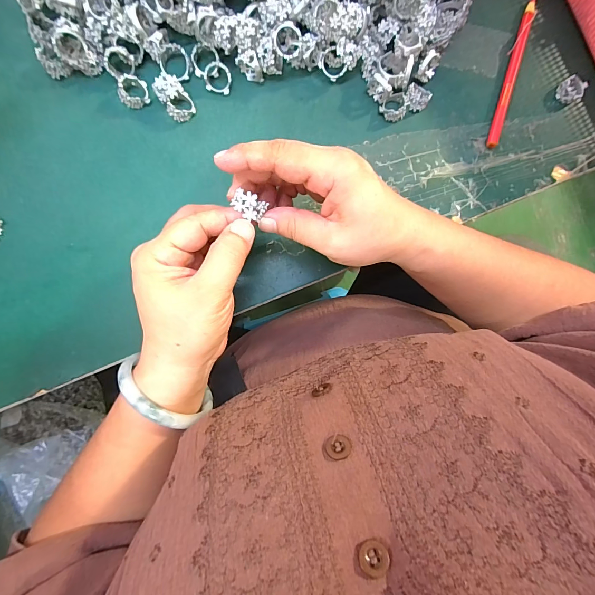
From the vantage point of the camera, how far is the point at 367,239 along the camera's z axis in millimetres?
200

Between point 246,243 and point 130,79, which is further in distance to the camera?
point 130,79

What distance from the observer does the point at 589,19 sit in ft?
0.894

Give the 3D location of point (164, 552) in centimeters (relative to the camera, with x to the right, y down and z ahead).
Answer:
(-6.0, 11.6, 15.4)

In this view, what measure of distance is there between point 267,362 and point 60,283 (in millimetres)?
182

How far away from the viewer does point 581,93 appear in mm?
282

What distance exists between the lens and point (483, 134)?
0.944 ft

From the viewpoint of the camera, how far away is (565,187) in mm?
1036

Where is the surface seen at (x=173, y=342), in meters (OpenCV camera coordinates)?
(-0.071, 0.026, 0.196)

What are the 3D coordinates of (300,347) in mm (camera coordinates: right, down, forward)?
(4, 46, 301)

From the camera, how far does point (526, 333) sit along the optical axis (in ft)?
0.766

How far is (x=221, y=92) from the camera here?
27.9 centimetres

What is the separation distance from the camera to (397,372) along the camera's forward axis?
18.9cm

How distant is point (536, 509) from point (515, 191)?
266mm

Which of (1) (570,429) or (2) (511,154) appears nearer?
(1) (570,429)

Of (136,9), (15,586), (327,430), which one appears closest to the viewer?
(327,430)

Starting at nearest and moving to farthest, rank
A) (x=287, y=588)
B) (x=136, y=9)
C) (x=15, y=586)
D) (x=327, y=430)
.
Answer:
(x=287, y=588) < (x=327, y=430) < (x=15, y=586) < (x=136, y=9)

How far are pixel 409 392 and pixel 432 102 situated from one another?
0.261 metres

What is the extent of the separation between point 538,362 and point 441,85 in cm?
25.3

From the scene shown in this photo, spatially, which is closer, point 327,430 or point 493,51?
point 327,430

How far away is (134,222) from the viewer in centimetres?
28.0

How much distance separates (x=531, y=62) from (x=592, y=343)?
264 millimetres

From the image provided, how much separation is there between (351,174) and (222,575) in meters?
0.199
